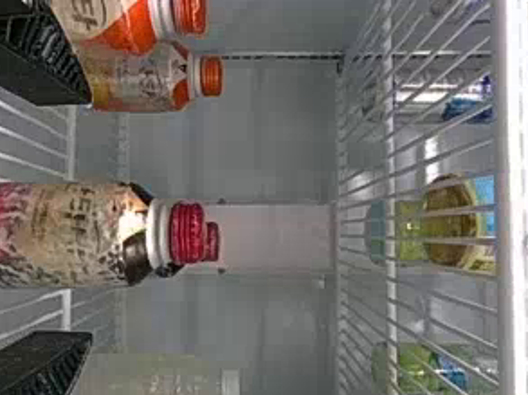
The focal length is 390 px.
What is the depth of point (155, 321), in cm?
52.6
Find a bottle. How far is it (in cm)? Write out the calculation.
Position in the image: (63, 235)
Edge pixels: (91, 184), (91, 285)
Span in the image = 285 - 184 = 101 px
Physical span ≈ 5.8 cm
Distance from the camera = focal length * physical span / span in the image = 390 * 5.8 / 101 = 22.4 cm
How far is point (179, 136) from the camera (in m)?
0.53
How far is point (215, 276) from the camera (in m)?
0.53
